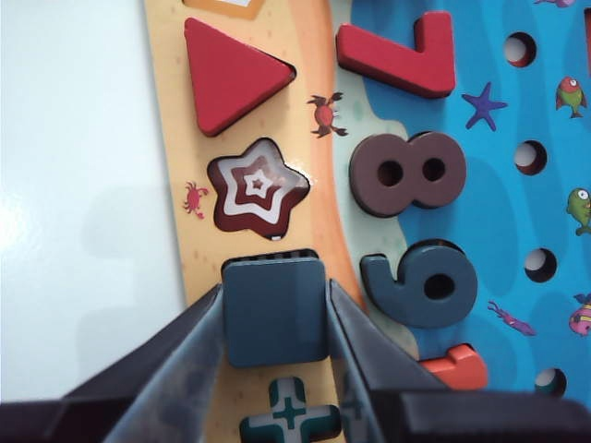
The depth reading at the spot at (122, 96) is 15 cm.
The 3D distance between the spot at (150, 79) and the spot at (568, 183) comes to 16 cm.
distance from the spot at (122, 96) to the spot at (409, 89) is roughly 10 cm
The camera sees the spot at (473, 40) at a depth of 15 cm.
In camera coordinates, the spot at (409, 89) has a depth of 15 cm.
